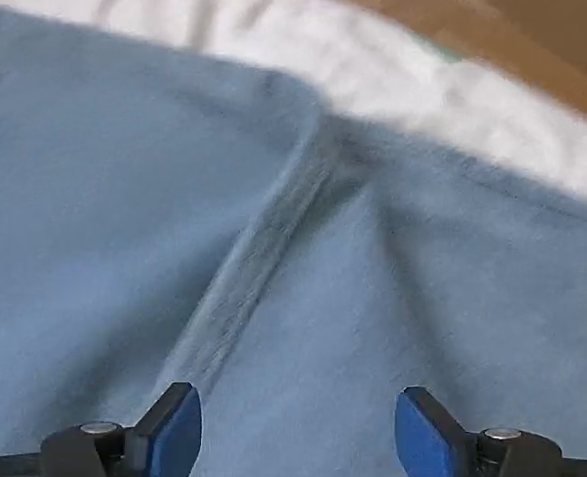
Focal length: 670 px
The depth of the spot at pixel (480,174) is 30.0 cm.
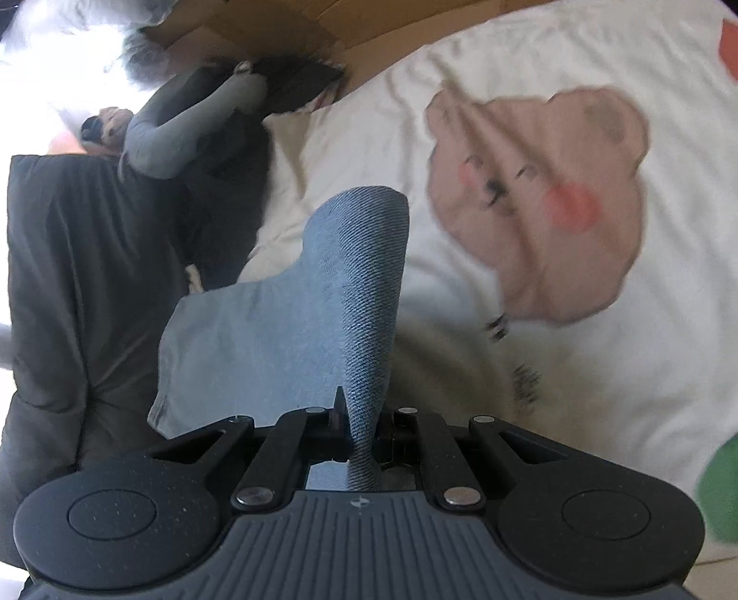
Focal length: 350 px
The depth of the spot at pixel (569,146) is 19.1 cm.
